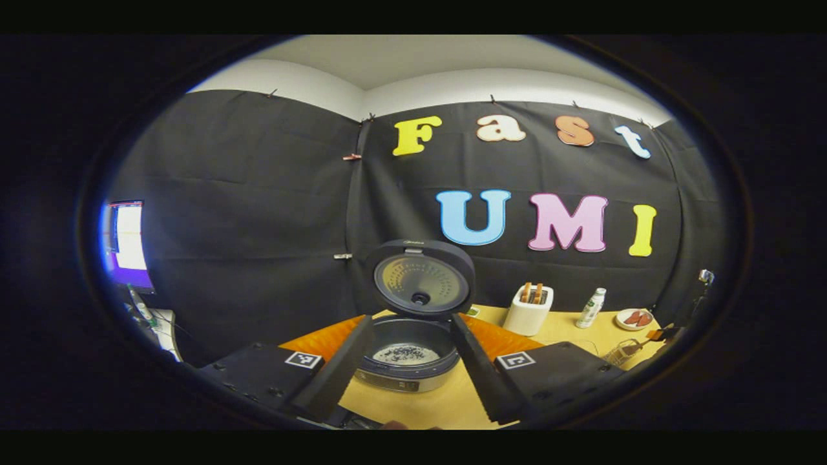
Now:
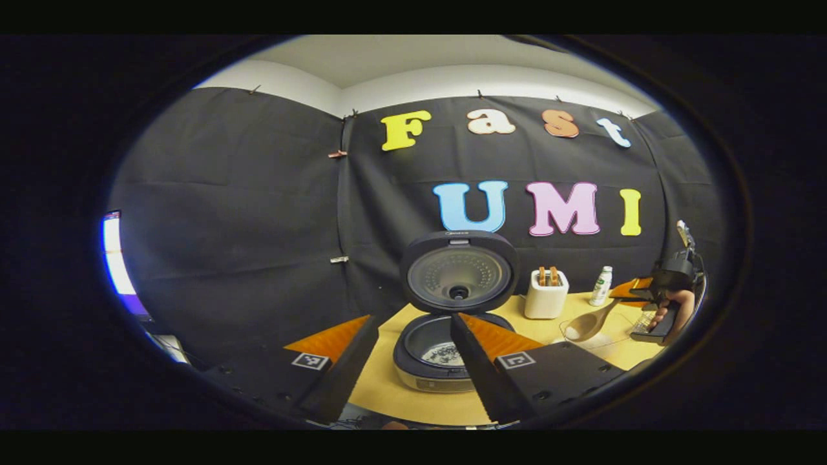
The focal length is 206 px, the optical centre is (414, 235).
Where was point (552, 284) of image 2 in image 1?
[533, 301]
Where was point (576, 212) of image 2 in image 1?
[581, 228]
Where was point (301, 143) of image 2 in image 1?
[316, 145]
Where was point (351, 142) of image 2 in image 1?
[366, 145]
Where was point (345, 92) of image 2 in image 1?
[368, 94]
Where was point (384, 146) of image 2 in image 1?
[394, 151]
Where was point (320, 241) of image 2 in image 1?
[327, 238]
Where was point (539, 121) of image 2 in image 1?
[552, 128]
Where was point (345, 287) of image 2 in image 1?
[346, 281]
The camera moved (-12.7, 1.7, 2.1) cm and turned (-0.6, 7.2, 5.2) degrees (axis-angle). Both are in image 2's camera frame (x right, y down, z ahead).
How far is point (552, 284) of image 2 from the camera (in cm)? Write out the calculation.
Match in image 1: (533, 301)
Lens distortion: too large to triangulate
Depth by eye ~ 55.5 cm
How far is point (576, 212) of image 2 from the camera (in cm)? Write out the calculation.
Match in image 1: (581, 228)
Lens distortion: too large to triangulate
Depth by eye ~ 73.1 cm
